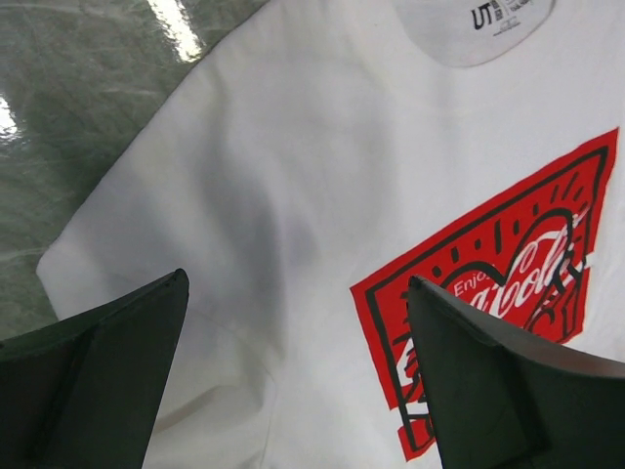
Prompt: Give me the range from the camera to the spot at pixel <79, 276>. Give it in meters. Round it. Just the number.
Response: 0.17

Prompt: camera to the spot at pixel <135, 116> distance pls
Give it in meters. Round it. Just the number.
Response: 0.15

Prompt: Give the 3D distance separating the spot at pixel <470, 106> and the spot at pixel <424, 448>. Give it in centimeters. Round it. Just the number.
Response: 34

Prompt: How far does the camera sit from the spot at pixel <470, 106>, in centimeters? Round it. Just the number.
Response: 22

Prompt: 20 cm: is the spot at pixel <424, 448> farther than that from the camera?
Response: yes

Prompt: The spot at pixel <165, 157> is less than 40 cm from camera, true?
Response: yes

